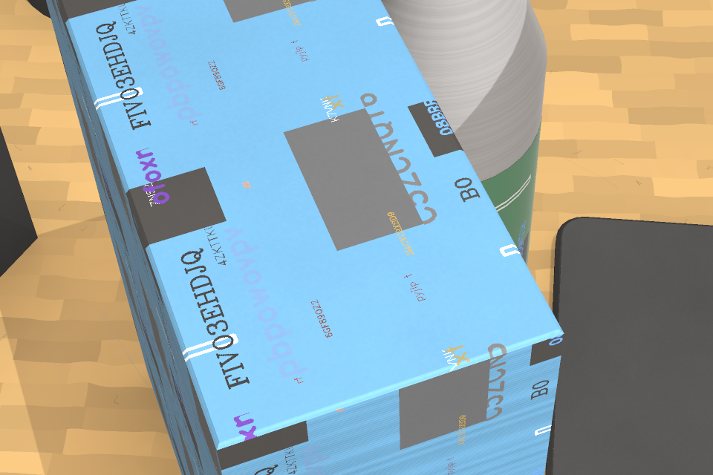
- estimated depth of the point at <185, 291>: 26.0 cm.
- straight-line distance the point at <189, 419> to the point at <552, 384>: 8.2 cm.
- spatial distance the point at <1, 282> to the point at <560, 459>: 21.0 cm.
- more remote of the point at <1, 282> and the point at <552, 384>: The point at <1, 282>.
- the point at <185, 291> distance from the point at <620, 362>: 26.5 cm.
